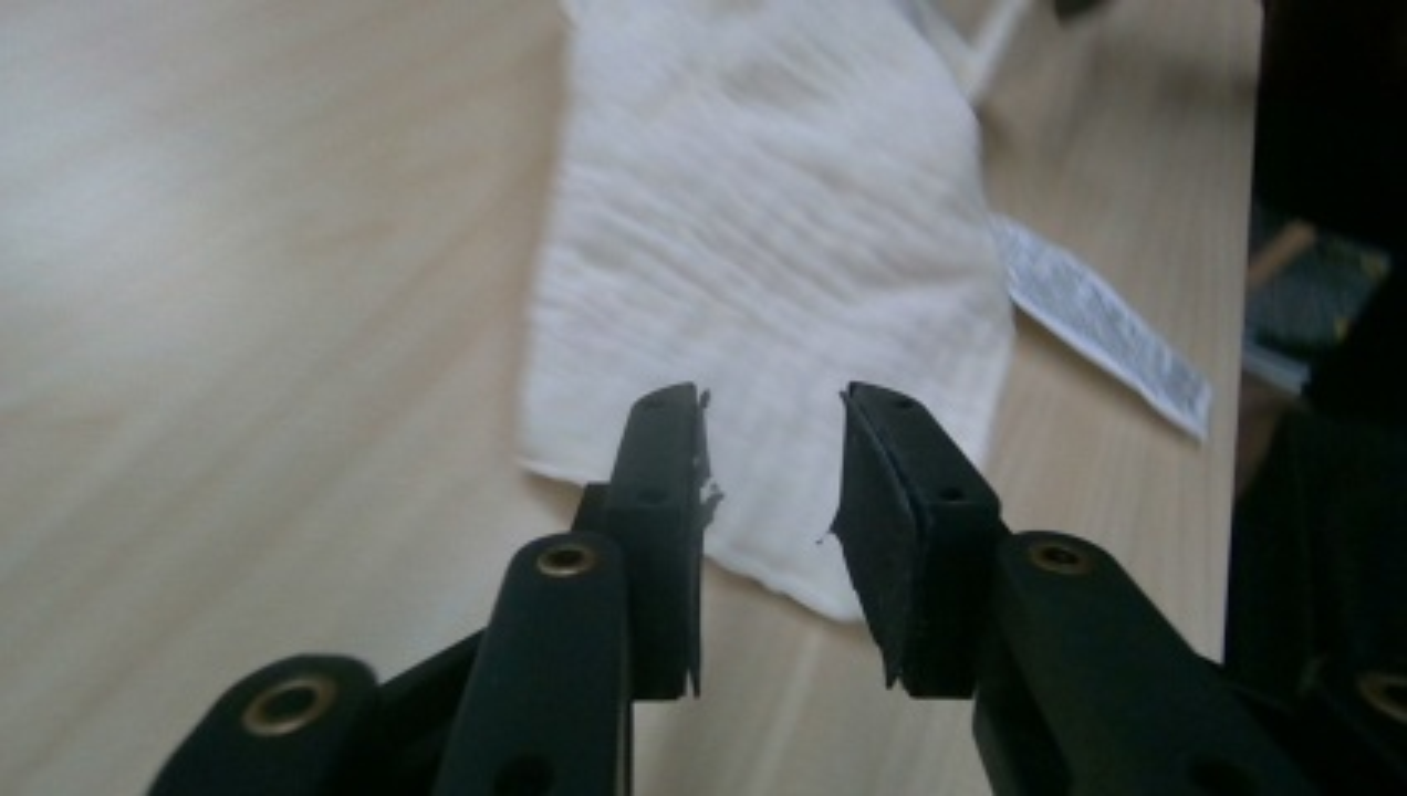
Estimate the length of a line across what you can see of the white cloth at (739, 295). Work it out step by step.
Real size ≈ 14.5 cm
Opposite edges: (538, 270), (1009, 329)
Size in pixels = √((1009 - 538)² + (329 - 270)²) = 475 px
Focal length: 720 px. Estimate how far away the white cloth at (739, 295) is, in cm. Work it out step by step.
Distance = focal length × real size / size in pixels = 720 × 14.5 / 475 = 22.0 cm
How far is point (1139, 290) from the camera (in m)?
0.248
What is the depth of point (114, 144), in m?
0.216
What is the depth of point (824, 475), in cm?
18.4
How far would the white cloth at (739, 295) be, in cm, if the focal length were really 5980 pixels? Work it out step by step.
Distance = focal length × real size / size in pixels = 5980 × 14.5 / 475 = 182.5 cm
